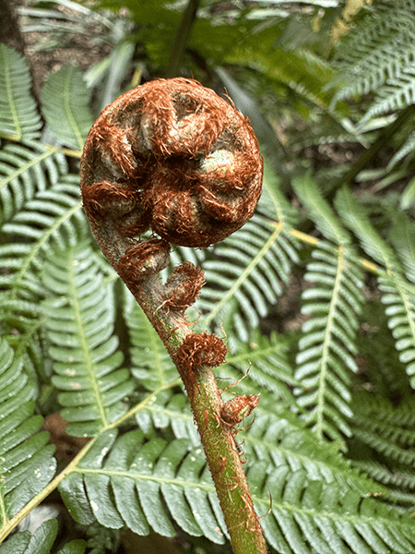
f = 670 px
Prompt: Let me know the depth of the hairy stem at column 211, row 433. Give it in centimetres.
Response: 20.4

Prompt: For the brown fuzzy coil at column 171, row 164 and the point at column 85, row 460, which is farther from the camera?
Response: point at column 85, row 460

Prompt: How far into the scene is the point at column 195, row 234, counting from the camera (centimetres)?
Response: 20.5

